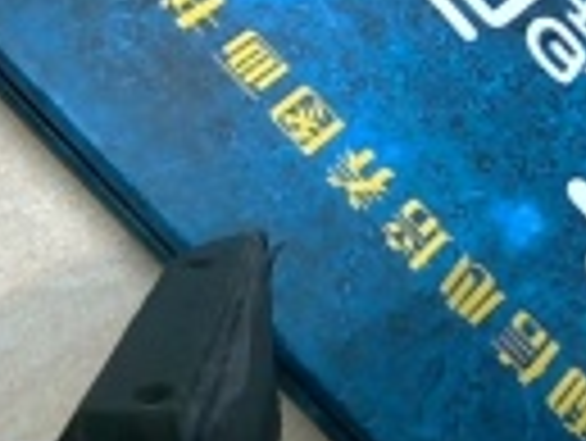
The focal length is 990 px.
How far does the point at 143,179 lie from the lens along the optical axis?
0.105m

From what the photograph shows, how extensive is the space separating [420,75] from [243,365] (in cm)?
6.3

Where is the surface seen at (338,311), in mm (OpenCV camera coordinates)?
(5, 10, 106)

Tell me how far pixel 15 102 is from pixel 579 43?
0.275 feet

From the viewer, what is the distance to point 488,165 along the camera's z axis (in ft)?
0.417

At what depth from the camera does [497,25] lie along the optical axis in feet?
0.470

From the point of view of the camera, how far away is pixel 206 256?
0.091m

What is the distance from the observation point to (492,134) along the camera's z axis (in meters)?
0.131

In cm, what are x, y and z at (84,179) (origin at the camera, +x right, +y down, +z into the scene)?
(-2.2, -0.4, 10.9)

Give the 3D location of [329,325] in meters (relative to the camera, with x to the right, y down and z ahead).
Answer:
(0.004, 0.011, 0.104)

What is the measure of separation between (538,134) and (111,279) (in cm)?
6.1

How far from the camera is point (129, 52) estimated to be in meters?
0.113

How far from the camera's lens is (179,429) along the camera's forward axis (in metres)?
0.067

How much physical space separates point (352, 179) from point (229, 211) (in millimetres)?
17

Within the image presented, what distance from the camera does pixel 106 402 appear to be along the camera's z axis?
6.9cm

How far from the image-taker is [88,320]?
4.57 inches

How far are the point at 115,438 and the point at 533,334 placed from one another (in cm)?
6.2
